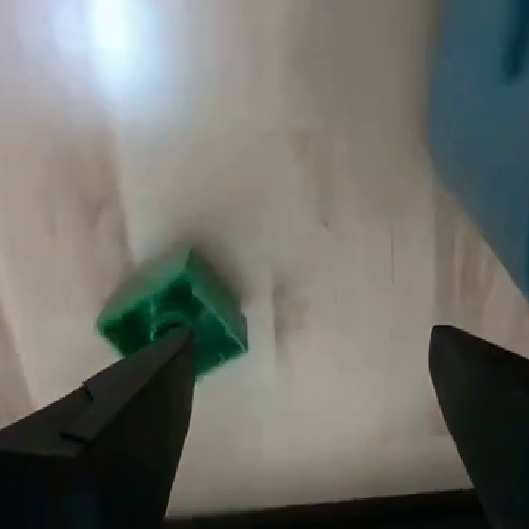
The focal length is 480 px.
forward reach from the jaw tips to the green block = 3.2 centimetres
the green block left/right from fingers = 3.8 centimetres to the left
